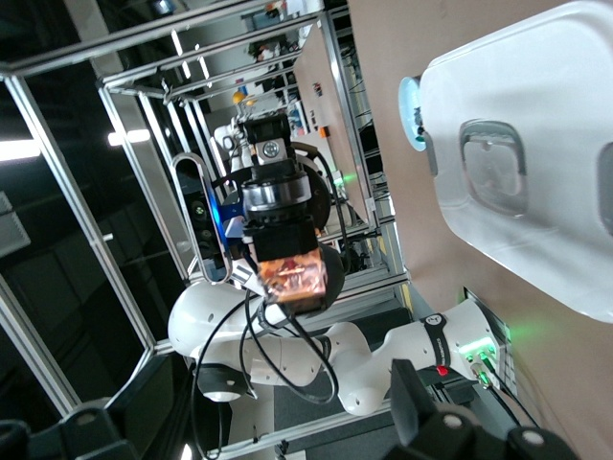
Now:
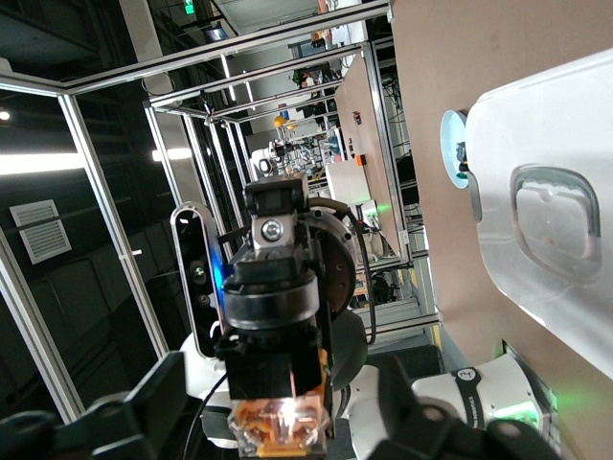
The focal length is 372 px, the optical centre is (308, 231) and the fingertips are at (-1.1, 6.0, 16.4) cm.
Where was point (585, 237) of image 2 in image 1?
[516, 176]
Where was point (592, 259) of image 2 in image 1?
[522, 194]
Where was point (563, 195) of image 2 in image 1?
[499, 144]
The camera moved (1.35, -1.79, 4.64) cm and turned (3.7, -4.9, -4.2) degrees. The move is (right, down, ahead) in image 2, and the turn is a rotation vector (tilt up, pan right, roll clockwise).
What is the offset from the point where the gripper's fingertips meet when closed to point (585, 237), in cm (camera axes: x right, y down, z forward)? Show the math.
Match in image 1: (516, 176)
Lens distortion: small, but there's too little parallax to triangulate reliably
Depth by eye ≈ 27.2 cm
Right of the camera ≈ 20.5 cm
Down from the camera ≈ 0.4 cm
From the fingertips = (right, down, depth) − fingertips = (20.5, 0.4, 27.2) − (-1.1, 6.0, 16.4) = (21.6, -5.6, 10.8) cm
Between the fingers? no
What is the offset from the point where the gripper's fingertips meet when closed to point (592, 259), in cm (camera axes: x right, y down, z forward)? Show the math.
Match in image 1: (522, 194)
Lens distortion: small
With the camera's turn undone = (522, 194) rotated by (-3.7, 4.9, 4.2) degrees = (567, 235)
Parallax in x = 567 − 592 = -25 px
Pixels from centre = 567 − 308 = 259 px
Depth = (focal length × move right − pixels from centre × move ahead) ÷ parallax = (372 × 1.35 − 259 × 4.64) ÷ (-25) = (502.2 − 1201.76) ÷ (-25) = -699.56 ÷ (-25) = 28.0 cm
Right of the camera ≈ 21.7 cm
Down from the camera ≈ 2.1 cm
From the fingertips = (right, down, depth) − fingertips = (21.7, 2.1, 28.0) − (-1.1, 6.0, 16.4) = (22.8, -3.9, 11.6) cm
Between the fingers? no
